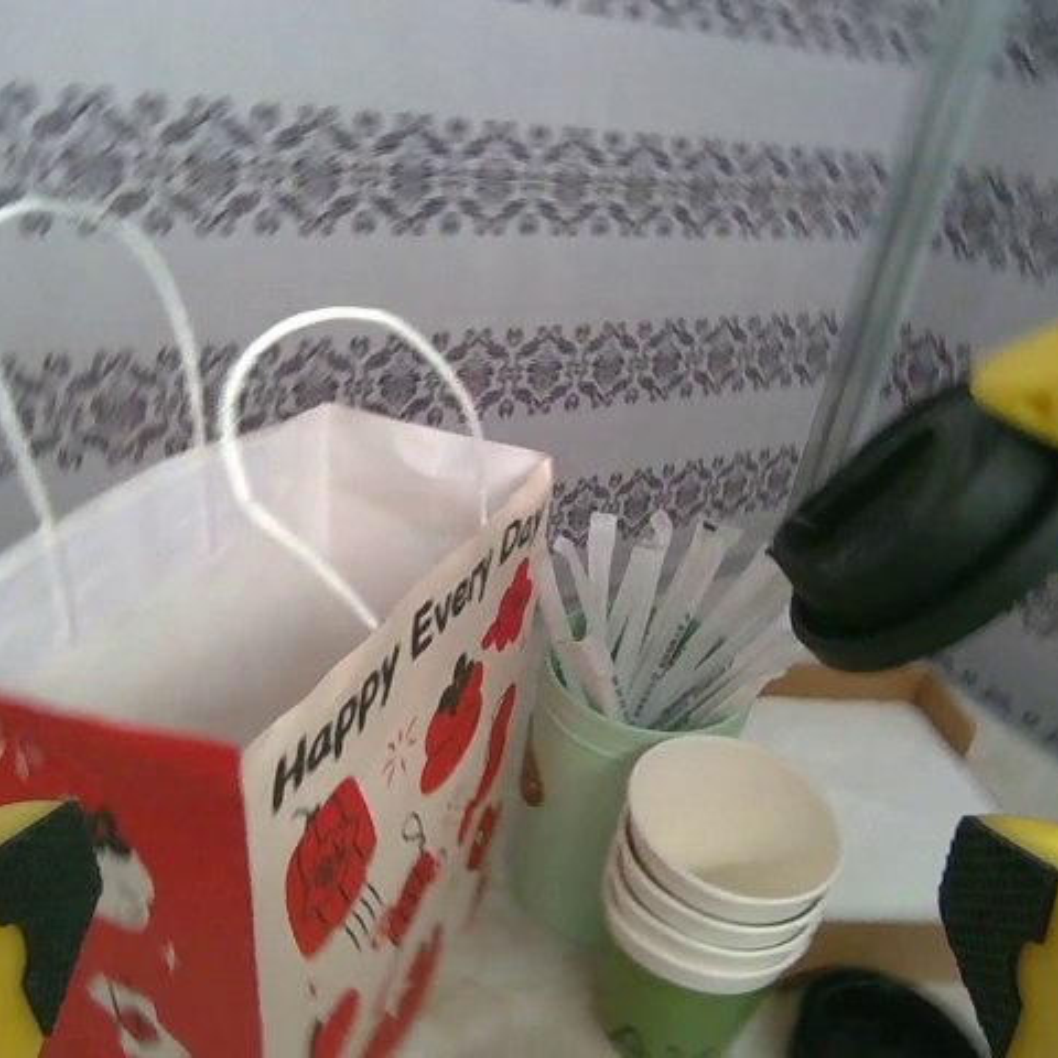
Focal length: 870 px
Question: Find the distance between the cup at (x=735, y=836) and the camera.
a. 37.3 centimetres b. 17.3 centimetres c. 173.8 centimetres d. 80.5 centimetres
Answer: a

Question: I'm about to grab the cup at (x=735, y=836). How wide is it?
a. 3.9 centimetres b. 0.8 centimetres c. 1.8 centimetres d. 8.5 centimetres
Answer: d

